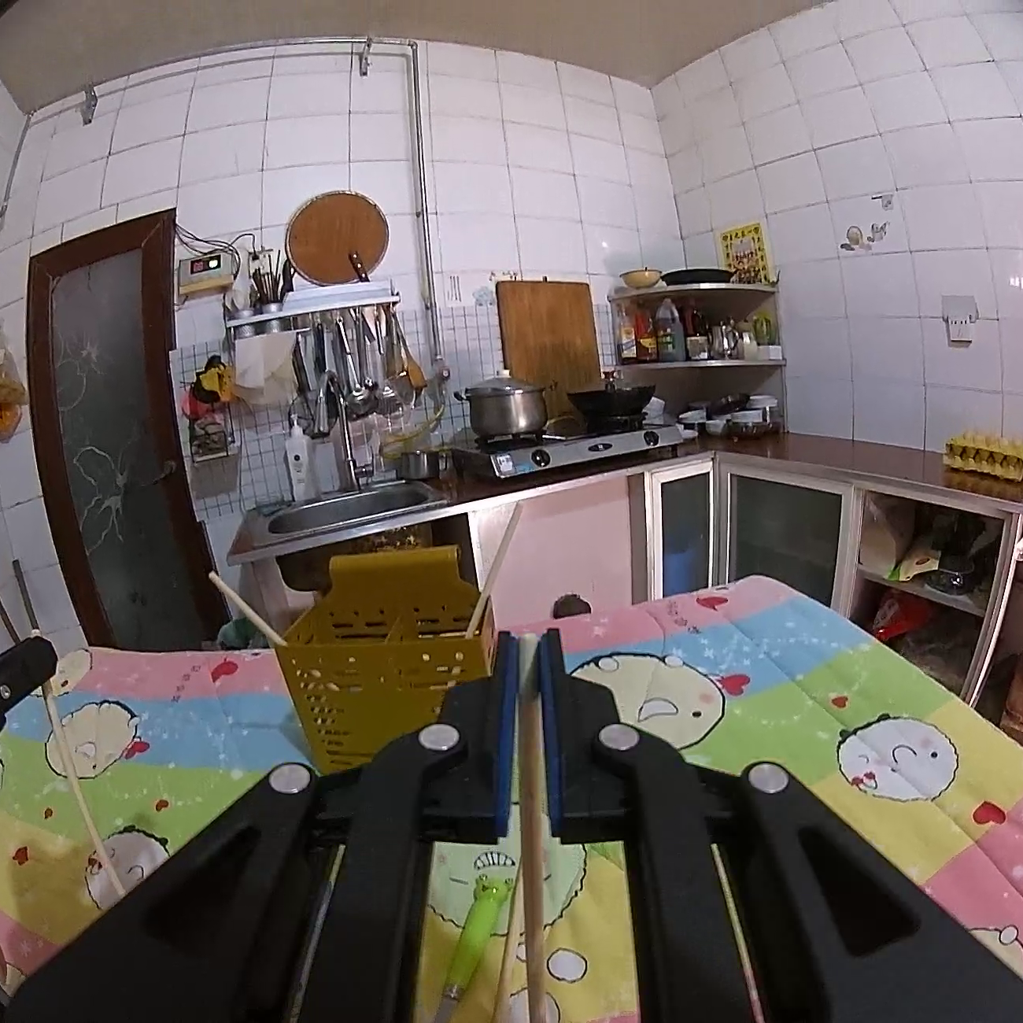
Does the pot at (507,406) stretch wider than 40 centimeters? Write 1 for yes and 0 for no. 0
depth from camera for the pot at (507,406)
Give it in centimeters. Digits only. 142.3
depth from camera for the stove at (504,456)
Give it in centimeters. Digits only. 133.5
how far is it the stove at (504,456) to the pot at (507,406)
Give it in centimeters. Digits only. 18.6
